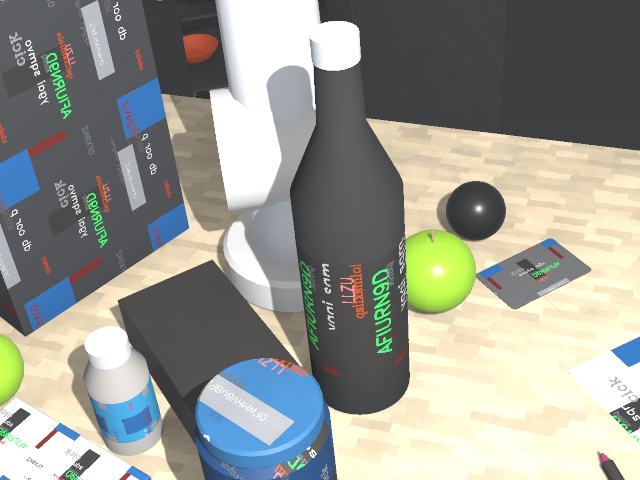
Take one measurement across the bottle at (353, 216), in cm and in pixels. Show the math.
True size ≈ 7.3 cm
Edges: (293, 219), (403, 215)
Size in the image = √((403 - 293)² + (219 - 215)²) = 110 px
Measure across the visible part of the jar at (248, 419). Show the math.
True size ≈ 8.1 cm
Edges: (196, 419), (330, 419)
Size in the image = 330 - 196 = 134 px
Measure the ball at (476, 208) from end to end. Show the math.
True size ≈ 5.2 cm
Edges: (476, 181), (476, 240)
Size in the image = 240 - 181 = 59 px
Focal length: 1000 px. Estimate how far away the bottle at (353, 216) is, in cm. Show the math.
Depth = focal length × true size / size in the image = 1000 × 7.3 / 110 = 66.4 cm
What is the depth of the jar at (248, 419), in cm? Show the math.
Depth = focal length × true size / size in the image = 1000 × 8.1 / 134 = 60.4 cm
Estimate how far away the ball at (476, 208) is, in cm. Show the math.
Depth = focal length × true size / size in the image = 1000 × 5.2 / 59 = 88.1 cm
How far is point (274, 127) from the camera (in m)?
0.77
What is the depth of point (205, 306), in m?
0.79
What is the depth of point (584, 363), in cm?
78.1
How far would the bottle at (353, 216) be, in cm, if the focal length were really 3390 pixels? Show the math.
Depth = focal length × true size / size in the image = 3390 × 7.3 / 110 = 225.0 cm
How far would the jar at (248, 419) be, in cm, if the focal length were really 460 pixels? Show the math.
Depth = focal length × true size / size in the image = 460 × 8.1 / 134 = 27.8 cm
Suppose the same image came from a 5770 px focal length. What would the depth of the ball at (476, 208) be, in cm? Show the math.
Depth = focal length × true size / size in the image = 5770 × 5.2 / 59 = 508.5 cm
